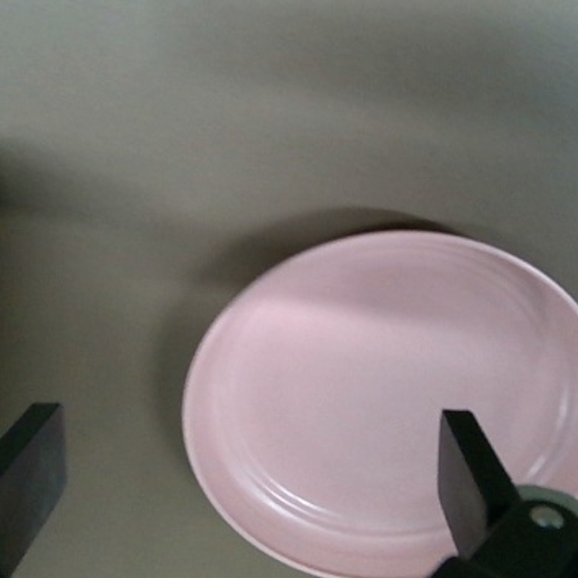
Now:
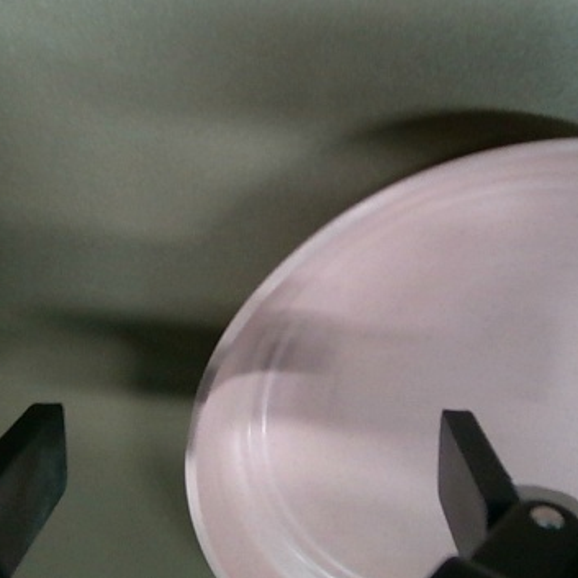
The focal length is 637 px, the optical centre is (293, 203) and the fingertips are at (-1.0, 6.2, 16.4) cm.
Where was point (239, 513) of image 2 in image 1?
[216, 441]
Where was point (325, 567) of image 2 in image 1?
[270, 484]
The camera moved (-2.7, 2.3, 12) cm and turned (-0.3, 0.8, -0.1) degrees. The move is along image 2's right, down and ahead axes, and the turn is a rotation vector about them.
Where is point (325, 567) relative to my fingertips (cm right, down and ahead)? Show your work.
Match in image 1: (270, 484)
Lens distortion: small
Corrected for the turn = (270, 484) rotated by (0.3, -0.8, 0.1) degrees = (261, 480)
Disparity in y = 480 - 567 = -87 px
Pixels from centre = 480 - 203 = 277 px
Depth = (focal length * move down - pixels from centre * move ahead) / disparity = (637 * 2.3 - 277 * 12) / (-87) = (1465.1 - 3324) / (-87) = -1858.9 / (-87) = 21.4 cm
Right of the camera = (x - centre x) * depth / focal length = (325 - 293) * 21.4 / 637 = 1.1 cm
Down from the camera = (y - centre y) * depth / focal length = (567 - 203) * 21.4 / 637 = 12.2 cm
From the fingertips = (right, down, depth) - fingertips = (1.1, 12.2, 21.4) - (-1.0, 6.2, 16.4) = (2.1, 6.0, 5.0) cm
If I closed now, would that point be between the fingertips? no
